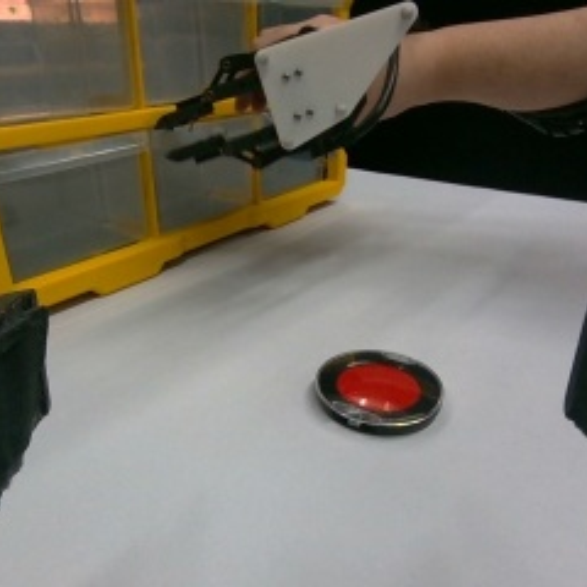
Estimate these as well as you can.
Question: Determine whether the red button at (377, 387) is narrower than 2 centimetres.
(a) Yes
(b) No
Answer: (b)

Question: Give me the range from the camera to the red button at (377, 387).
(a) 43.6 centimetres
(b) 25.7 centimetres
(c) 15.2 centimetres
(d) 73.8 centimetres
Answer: (b)

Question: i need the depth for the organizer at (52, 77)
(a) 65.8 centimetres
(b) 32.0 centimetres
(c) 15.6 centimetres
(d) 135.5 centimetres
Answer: (b)

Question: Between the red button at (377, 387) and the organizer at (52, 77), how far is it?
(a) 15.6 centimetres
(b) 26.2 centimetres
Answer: (b)

